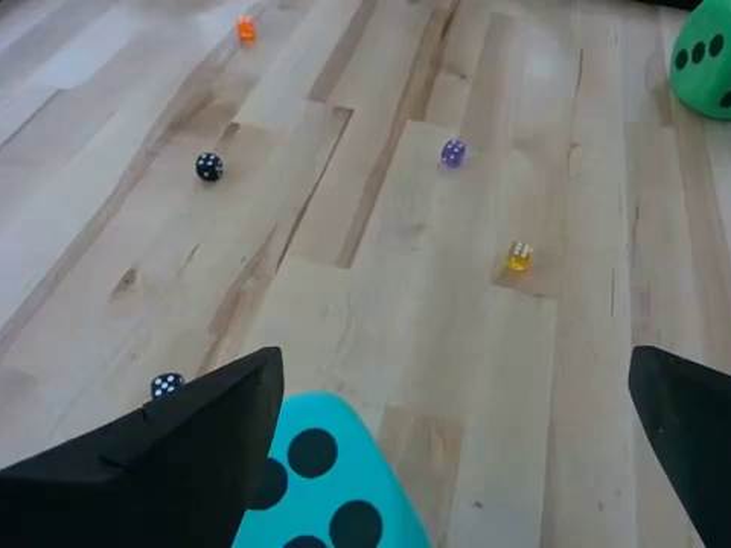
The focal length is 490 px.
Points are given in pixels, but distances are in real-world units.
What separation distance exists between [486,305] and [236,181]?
195 millimetres

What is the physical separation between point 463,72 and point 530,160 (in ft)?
0.399

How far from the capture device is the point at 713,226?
13.08 inches

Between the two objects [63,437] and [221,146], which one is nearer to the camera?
[63,437]

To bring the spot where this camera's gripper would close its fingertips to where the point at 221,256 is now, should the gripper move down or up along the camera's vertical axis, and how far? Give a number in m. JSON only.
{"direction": "up", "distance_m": 0.031}

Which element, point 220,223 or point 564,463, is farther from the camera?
point 220,223

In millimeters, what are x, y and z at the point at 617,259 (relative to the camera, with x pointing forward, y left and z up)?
(316, -170, 10)

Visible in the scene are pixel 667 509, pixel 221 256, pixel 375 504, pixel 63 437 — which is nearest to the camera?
pixel 375 504

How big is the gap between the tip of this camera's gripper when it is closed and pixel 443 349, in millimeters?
176

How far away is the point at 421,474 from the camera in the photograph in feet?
0.791

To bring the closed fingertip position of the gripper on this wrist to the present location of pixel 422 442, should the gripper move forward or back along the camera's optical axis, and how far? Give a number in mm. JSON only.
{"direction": "forward", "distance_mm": 143}

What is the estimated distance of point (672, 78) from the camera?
1.393 feet

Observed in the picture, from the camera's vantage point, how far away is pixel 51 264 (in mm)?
319

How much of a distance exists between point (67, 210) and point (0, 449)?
0.514ft

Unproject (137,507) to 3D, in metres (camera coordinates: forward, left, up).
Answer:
(0.063, 0.028, -0.029)

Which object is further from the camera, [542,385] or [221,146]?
[221,146]

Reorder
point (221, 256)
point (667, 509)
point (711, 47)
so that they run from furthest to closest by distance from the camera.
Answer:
point (711, 47) → point (221, 256) → point (667, 509)

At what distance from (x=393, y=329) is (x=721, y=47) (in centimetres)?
35.4

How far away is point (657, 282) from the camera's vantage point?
305mm

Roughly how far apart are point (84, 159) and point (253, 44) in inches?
7.17

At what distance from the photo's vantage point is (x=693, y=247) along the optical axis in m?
0.321

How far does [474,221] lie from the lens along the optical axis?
337 mm

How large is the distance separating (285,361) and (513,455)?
0.433 ft

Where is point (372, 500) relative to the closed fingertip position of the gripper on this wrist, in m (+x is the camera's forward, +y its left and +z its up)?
(0.054, 0.019, -0.054)

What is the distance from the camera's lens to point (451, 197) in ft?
1.147

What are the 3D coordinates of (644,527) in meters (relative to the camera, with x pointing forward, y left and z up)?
(0.222, -0.135, -0.123)

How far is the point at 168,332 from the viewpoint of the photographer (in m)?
0.290
